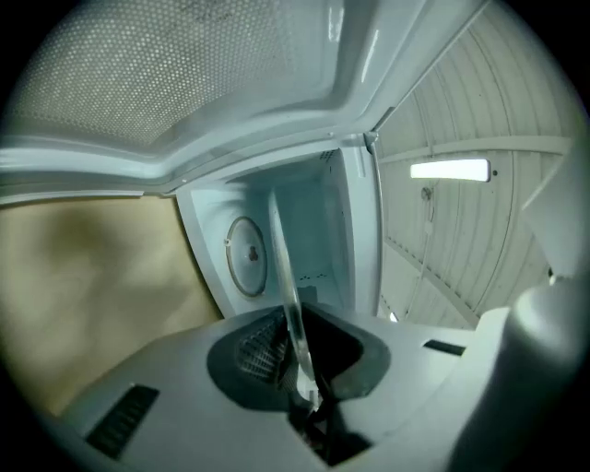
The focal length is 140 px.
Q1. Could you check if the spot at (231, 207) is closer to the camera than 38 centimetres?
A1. Yes.

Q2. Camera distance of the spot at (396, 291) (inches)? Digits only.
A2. 114.2

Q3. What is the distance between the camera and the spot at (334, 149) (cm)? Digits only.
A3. 12.6

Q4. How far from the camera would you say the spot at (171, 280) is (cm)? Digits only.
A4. 13.7

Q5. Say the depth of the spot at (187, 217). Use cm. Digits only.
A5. 15.2

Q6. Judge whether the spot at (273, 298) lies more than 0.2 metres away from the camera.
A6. Yes.

